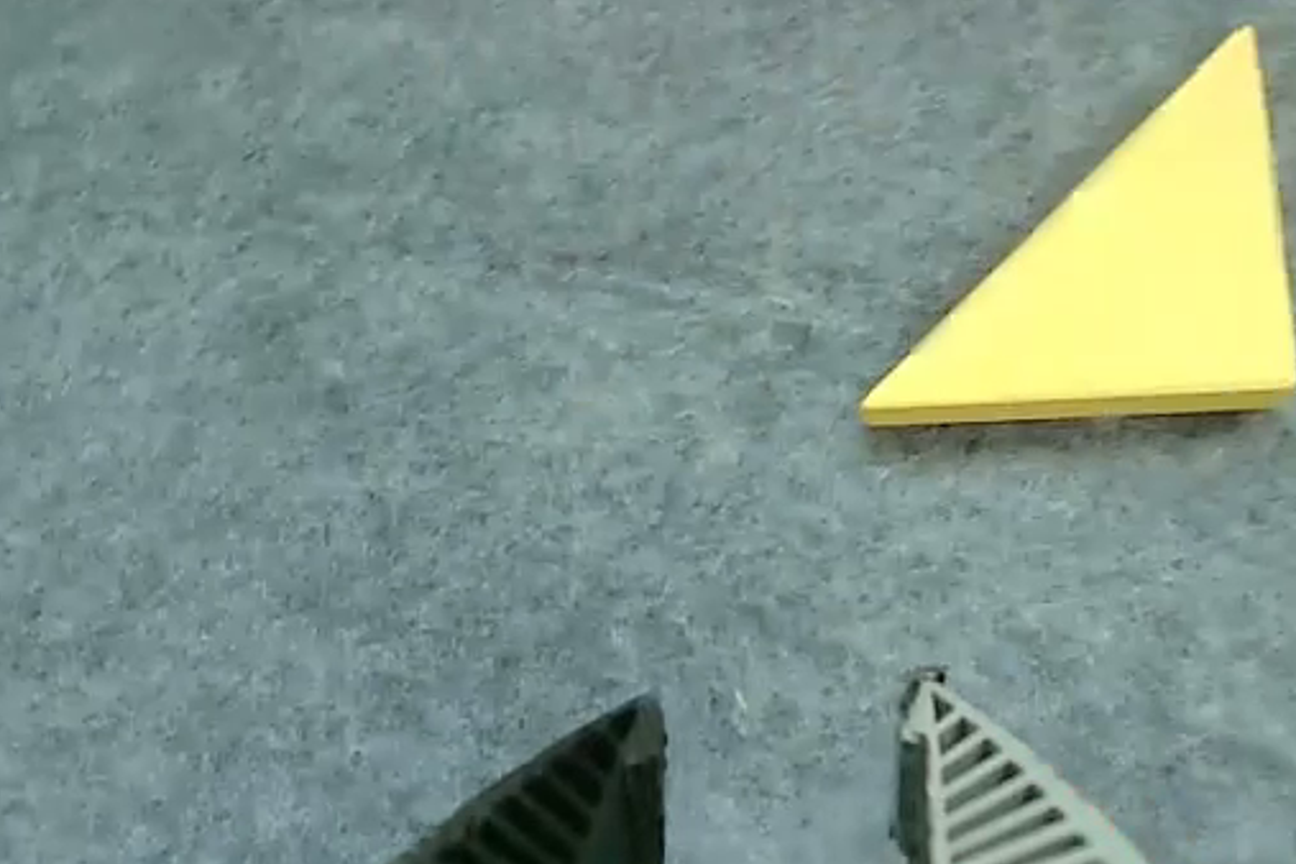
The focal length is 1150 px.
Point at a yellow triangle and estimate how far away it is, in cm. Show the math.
Location: (1128, 282)
Endpoints: (1049, 216), (1241, 410)
Apparent size = √((1241 − 1049)² + (410 − 216)²) = 273 px
True size ≈ 4.5 cm
Distance = focal length × true size ÷ apparent size = 1150 × 4.5 ÷ 273 = 19.0 cm
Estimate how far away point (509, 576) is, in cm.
20.4
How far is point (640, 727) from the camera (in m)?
0.120
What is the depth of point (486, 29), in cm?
24.4
